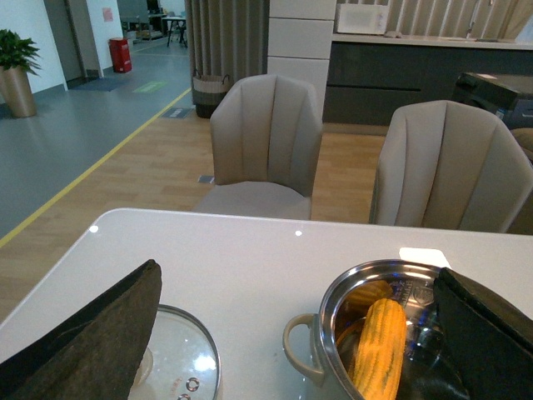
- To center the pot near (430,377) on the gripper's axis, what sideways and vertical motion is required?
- The alignment correction needed for the pot near (430,377) in the end effector's frame is 193 mm right and 315 mm down.
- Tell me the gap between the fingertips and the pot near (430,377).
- The straight-line distance between the gripper tips and the pot near (430,377) is 405 mm.
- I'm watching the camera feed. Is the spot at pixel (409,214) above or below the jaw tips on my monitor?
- The spot at pixel (409,214) appears above the jaw tips in the shot.
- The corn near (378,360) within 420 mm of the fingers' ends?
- yes
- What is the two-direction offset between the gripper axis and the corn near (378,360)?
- To center the corn near (378,360) on the tool axis, the gripper moves 116 mm right and 261 mm down.
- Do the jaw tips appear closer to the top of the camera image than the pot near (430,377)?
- Yes.
